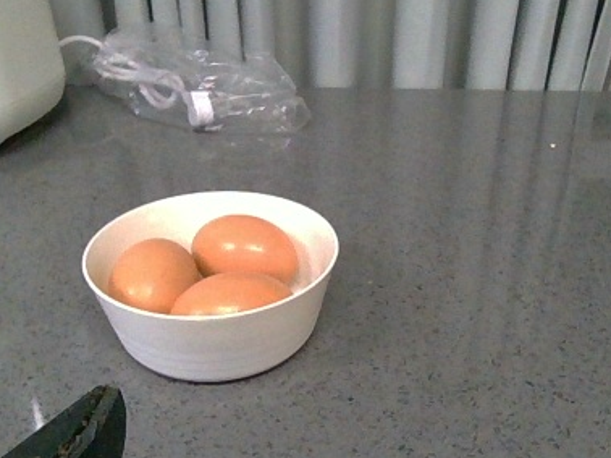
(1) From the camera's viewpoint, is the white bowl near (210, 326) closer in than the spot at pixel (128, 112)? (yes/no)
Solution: Yes.
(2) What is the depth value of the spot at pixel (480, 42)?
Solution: 716 mm.
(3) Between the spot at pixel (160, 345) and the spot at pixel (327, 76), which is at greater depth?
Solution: The spot at pixel (327, 76).
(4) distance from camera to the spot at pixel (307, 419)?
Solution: 269 mm.
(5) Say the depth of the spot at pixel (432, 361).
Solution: 302 mm.
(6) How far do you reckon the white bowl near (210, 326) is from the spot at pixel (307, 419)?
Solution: 58 mm.
